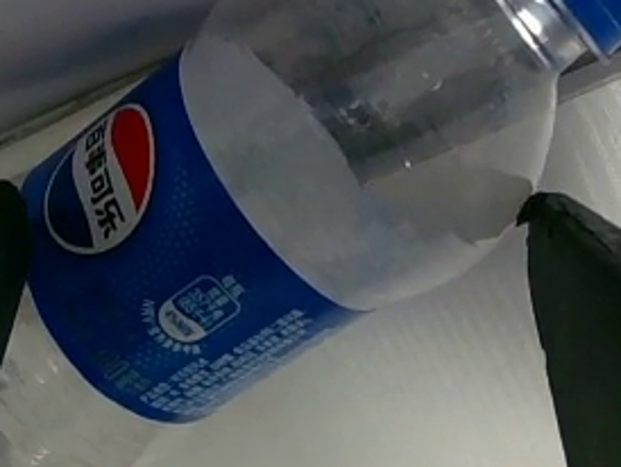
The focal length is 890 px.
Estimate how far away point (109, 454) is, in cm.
15.6
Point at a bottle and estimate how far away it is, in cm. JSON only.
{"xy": [334, 150], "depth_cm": 13.5}
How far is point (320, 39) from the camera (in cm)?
13.9
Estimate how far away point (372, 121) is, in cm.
13.5
